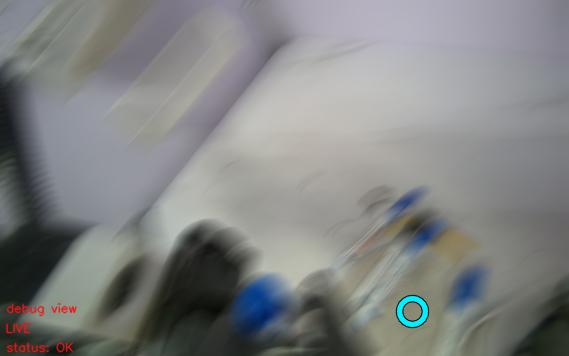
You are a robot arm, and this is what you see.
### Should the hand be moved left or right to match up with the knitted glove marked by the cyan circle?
Right.

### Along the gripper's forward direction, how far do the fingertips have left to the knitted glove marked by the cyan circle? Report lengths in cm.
Approximately 7.3cm.

